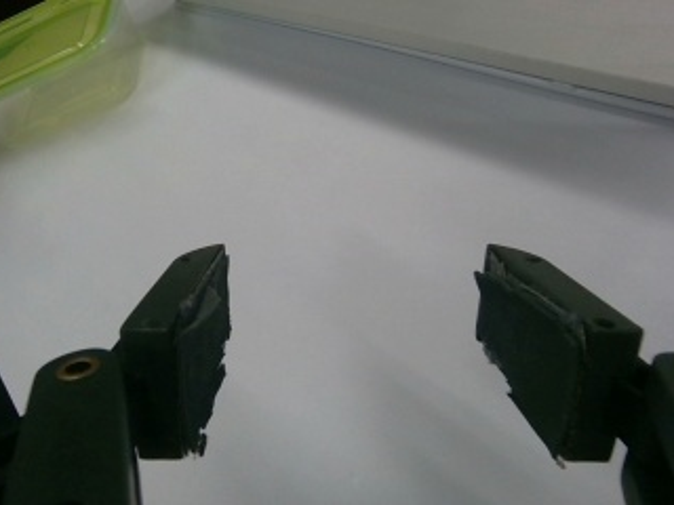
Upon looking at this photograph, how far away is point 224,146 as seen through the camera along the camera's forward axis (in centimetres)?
26.9

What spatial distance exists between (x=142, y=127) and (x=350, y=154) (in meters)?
0.16

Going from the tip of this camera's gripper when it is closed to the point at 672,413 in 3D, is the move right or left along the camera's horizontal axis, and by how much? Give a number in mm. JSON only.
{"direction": "right", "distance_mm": 40}

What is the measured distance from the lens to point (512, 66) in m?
0.22

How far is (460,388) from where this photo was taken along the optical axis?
6.38 inches

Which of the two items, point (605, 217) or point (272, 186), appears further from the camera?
point (272, 186)

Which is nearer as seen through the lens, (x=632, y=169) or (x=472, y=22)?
(x=632, y=169)

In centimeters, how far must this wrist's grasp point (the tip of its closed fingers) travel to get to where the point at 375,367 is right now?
7.3

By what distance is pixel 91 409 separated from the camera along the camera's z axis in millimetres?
59

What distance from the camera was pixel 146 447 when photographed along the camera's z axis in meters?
0.07

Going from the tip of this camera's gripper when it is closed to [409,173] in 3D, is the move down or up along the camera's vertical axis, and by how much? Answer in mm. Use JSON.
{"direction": "up", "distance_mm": 43}

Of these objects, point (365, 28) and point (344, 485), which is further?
point (365, 28)

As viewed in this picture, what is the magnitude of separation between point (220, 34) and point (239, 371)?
0.26 meters

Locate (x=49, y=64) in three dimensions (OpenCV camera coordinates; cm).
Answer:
(-19.2, -12.6, 29.4)

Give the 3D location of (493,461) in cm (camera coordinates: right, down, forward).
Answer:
(5.0, 6.7, 14.8)

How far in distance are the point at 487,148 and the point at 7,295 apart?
278 mm

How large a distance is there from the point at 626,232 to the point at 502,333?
0.11 meters

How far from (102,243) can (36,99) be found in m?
0.17

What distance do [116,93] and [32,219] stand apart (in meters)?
0.12

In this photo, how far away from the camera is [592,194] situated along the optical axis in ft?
0.60

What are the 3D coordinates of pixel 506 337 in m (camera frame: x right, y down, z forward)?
(0.034, 0.017, 0.093)

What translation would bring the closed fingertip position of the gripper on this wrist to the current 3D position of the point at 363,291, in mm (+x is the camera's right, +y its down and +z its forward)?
(7, 10, 80)

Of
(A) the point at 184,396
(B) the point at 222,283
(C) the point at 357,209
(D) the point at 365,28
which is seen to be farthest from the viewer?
(D) the point at 365,28

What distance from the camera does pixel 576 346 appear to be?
7.1 centimetres

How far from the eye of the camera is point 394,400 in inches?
6.55

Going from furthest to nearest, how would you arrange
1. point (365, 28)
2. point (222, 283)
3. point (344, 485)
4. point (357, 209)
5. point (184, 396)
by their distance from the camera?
point (365, 28), point (357, 209), point (344, 485), point (222, 283), point (184, 396)

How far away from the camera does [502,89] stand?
0.22 meters
